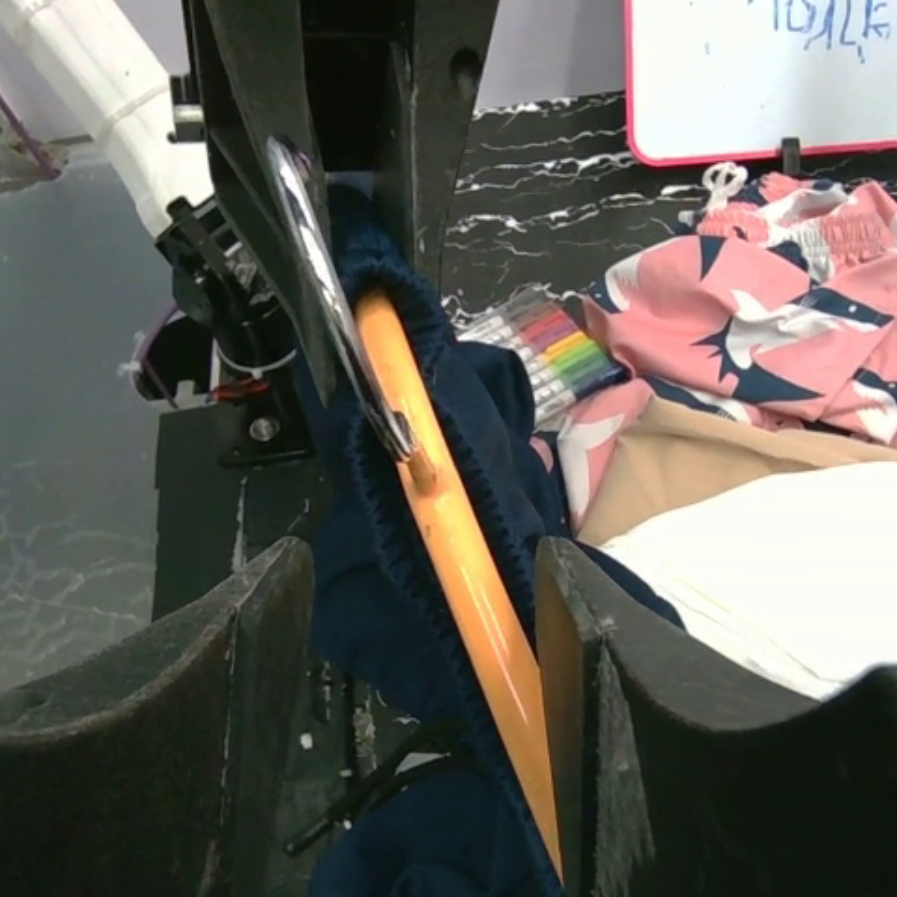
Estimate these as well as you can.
<question>If this photo were flipped top to bottom, would the orange bar located at (436, 494) appear to the right or left of the shiny chrome hook located at (288, 163)?</question>
<answer>Right.</answer>
<question>From the camera's view, which of the two is not the rightmost: the orange bar located at (436, 494) or the shiny chrome hook located at (288, 163)?</question>
<answer>The shiny chrome hook.</answer>
